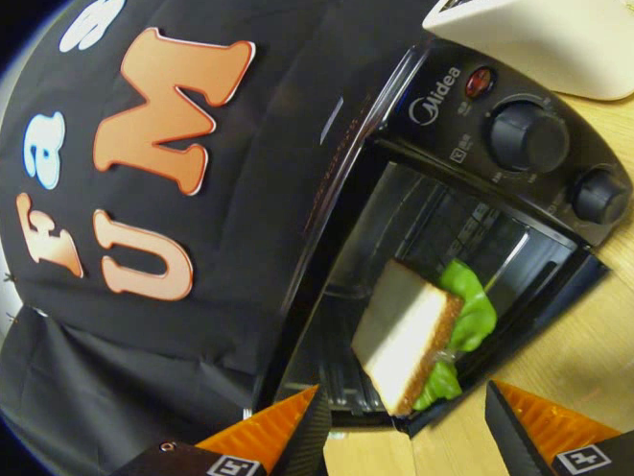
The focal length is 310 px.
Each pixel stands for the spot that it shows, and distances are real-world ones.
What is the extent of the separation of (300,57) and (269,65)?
57mm

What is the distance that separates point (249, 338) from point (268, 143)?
661mm

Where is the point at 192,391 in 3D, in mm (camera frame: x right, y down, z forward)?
(-447, 545, 863)

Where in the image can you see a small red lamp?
[480, 82]

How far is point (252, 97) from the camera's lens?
0.509 meters

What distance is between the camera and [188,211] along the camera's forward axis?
2.119 ft

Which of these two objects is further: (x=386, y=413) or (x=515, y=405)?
(x=386, y=413)

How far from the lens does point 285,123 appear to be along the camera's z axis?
1.777 feet

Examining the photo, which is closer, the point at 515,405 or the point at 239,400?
the point at 515,405

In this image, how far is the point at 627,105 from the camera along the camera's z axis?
0.484ft

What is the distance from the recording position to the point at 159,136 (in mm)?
536

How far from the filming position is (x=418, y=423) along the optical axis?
0.225m

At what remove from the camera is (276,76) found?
48.6 centimetres

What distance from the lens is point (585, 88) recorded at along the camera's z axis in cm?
17.4

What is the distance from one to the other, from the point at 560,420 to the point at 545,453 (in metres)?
0.024

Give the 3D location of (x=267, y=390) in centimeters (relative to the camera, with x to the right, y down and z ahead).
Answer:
(-4.4, 12.6, 20.8)

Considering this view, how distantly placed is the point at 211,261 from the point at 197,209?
15.8 cm
